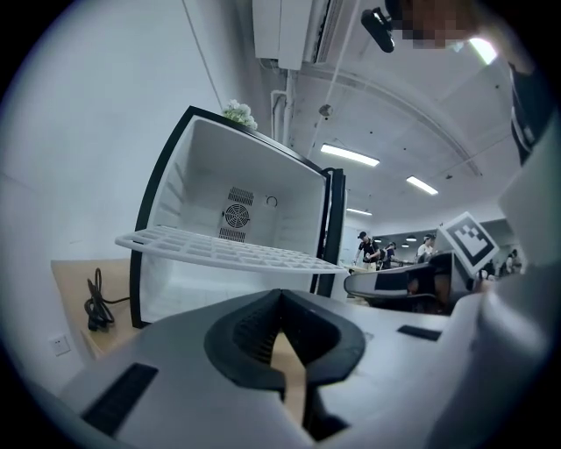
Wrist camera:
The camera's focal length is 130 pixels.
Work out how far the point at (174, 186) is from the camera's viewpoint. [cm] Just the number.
24.1
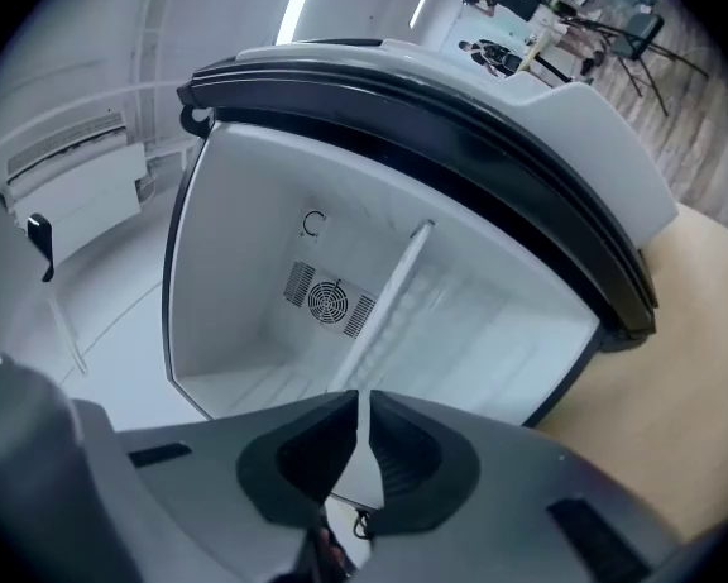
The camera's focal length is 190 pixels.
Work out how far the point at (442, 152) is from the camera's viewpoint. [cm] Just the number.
9.4
